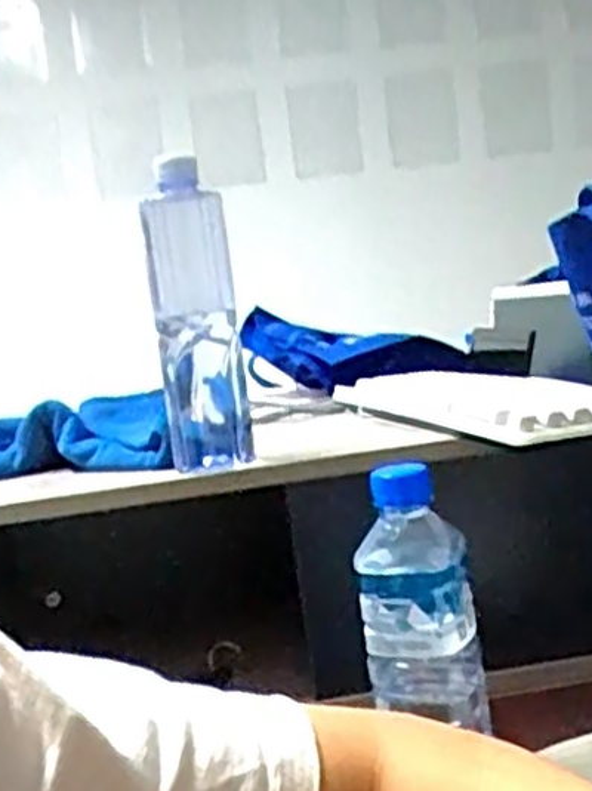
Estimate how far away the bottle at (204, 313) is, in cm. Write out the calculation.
Endpoints: (172, 154), (214, 470)
Real size ≈ 23.9 cm
Size in the image = sqrt((214 - 172)^2 + (470 - 154)^2) = 319 px
Focal length ≈ 970 px
Distance = focal length * real size / size in the image = 970 * 23.9 / 319 = 72.7 cm
